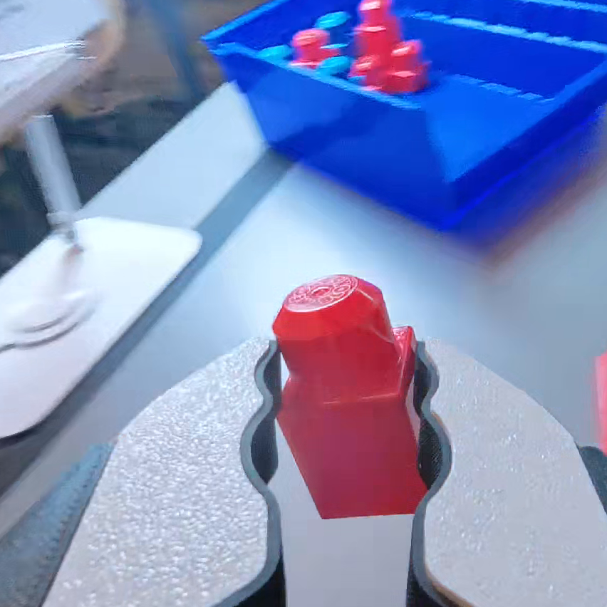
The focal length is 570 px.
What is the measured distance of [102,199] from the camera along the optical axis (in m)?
0.62

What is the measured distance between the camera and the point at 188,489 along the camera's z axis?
3.27 inches

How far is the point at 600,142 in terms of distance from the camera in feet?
1.53

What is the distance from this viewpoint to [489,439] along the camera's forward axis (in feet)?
0.30

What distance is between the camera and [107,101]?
287.8cm

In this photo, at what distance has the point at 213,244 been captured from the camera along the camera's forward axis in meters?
0.51

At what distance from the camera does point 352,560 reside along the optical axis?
0.878 ft

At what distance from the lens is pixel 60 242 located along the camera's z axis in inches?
22.21
